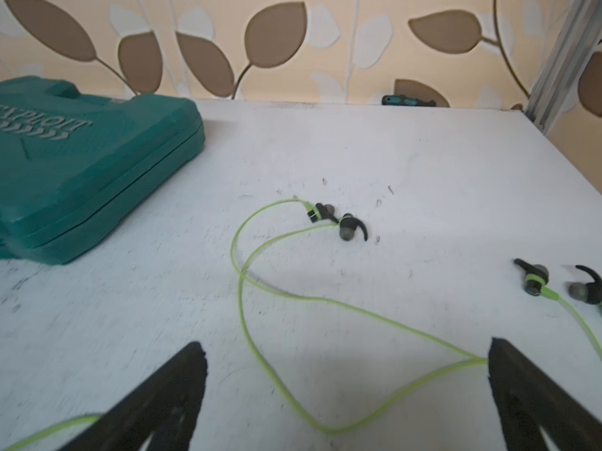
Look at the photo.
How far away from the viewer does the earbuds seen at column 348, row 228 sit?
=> 244 millimetres.
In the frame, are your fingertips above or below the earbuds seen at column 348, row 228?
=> Below.
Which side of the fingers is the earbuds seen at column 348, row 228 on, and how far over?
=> Right: 5 millimetres.
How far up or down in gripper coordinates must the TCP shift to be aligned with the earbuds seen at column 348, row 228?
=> Down: 41 millimetres.
